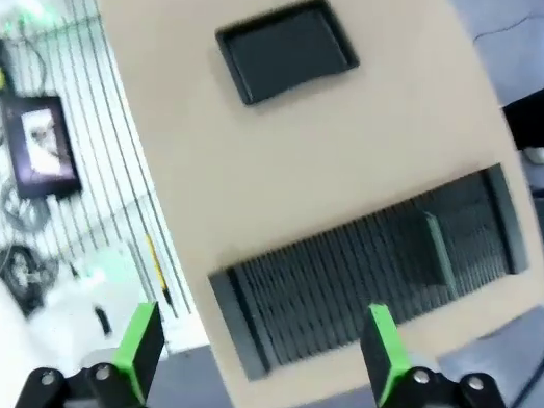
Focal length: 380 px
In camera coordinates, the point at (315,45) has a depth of 56.3 cm.
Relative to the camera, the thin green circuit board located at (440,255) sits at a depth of 48.8 cm.
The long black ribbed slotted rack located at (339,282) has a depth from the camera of 53.6 cm.
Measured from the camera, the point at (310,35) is 56.4 cm away.
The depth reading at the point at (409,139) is 55.7 cm.
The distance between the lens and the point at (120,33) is 57.5 cm.
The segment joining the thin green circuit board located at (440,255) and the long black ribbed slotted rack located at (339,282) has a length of 15.3 cm.
